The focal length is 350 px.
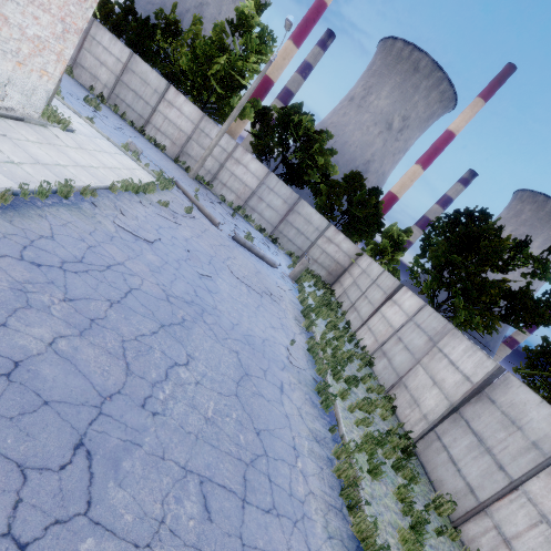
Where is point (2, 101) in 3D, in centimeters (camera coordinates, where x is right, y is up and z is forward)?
(-760, 479, 978)

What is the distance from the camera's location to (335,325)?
17.6m

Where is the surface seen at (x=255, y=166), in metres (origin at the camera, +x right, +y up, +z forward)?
(-1.52, 7.57, 25.97)

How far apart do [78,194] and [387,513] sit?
34.5ft

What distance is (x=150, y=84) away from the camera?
80.0 feet

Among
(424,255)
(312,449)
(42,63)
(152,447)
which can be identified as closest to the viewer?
(152,447)

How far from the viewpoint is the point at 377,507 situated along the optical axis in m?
7.03

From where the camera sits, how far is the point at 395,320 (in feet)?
57.5

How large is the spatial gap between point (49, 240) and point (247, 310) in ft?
19.6

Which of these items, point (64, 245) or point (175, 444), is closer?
point (175, 444)

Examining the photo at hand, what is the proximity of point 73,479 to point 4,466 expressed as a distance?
0.65m

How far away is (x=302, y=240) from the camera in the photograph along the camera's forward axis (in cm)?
2736

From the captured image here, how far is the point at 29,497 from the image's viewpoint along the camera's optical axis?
9.63ft

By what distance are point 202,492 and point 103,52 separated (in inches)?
1103

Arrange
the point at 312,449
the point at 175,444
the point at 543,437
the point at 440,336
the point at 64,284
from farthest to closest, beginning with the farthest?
the point at 440,336
the point at 543,437
the point at 312,449
the point at 64,284
the point at 175,444

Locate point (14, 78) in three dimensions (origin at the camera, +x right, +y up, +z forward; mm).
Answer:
(-7141, 5343, 9696)

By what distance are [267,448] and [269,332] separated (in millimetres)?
5050

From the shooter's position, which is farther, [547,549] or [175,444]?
[547,549]

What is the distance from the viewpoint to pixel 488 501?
854 centimetres

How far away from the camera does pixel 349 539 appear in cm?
561

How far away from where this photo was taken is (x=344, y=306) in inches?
931

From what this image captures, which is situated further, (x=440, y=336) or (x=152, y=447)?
(x=440, y=336)

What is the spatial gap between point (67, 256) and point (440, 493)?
11077 mm
